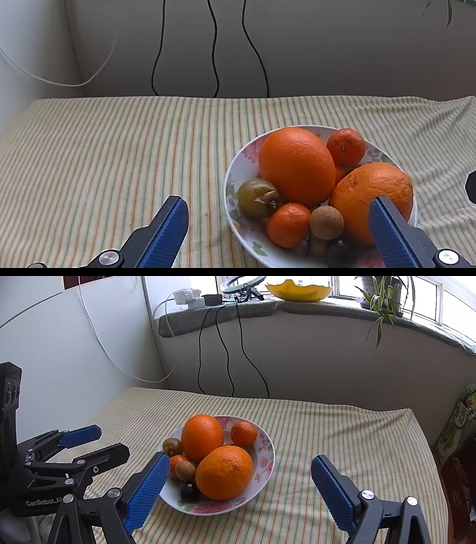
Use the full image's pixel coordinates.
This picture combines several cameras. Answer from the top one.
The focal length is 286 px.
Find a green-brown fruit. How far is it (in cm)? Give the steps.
Position in the image: (257, 197)
Edge pixels: (242, 183), (272, 213)
Size in pixels = √((272 - 242)² + (213 - 183)²) = 42 px
Actual size ≈ 3.3 cm
Depth = focal length · actual size / size in pixels = 286 · 3.3 / 42 = 22.5 cm
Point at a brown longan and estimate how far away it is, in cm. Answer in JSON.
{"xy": [326, 222], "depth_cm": 19.7}
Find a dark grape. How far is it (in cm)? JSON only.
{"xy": [340, 256], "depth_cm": 19.3}
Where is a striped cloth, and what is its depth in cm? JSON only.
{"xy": [98, 167], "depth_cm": 26.9}
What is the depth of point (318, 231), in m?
0.20
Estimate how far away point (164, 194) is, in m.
0.26
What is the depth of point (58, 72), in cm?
42.5
